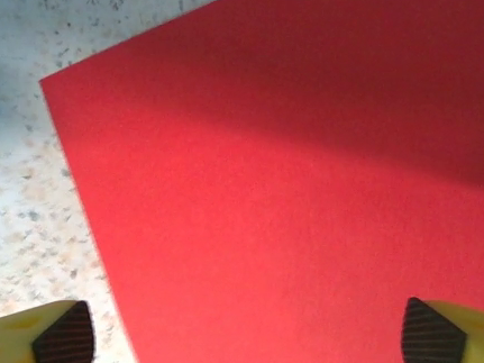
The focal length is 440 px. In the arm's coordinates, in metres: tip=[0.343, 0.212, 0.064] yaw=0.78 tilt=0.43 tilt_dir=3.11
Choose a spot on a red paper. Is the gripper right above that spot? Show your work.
Red paper: pixel (364, 134)
Spot straight below the gripper: (299, 237)
Offset right in the image ≈ 0.020 m
Offset up in the image ≈ 0.035 m
Image right, in the arm's axes = (cos(yaw), sin(yaw)) = (cos(0.78), sin(0.78)) = (0.711, 0.703)
Image up, in the arm's axes = (-sin(yaw), cos(yaw)) = (-0.703, 0.711)
Move = offset right × image right + offset up × image up = 0.020 × (0.711, 0.703) + 0.035 × (-0.703, 0.711) = (-0.010, 0.039) m
Goal = tip + move = (0.343, 0.212) + (-0.010, 0.039) = (0.333, 0.251) m
Distance to move = √((-0.010)² + 0.039²) = 0.040 m
Lined up (within 0.02 m)? 0.040 ≥ 0.02, so no
